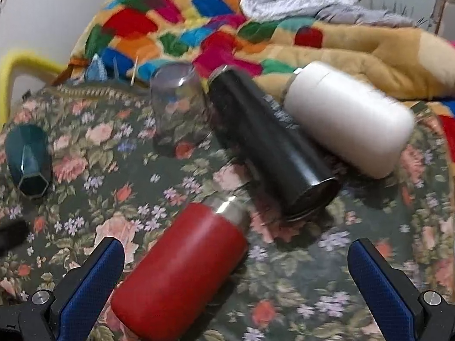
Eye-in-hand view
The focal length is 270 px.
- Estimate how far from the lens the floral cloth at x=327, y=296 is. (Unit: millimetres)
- 199 millimetres
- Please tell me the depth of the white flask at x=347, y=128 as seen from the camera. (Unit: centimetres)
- 24.0 centimetres
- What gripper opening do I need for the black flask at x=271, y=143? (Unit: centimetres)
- 6.0 centimetres
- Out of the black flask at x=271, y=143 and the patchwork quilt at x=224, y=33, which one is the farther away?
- the patchwork quilt
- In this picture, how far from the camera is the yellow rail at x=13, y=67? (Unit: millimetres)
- 940 millimetres
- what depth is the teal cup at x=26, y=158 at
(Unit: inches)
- 10.2 inches
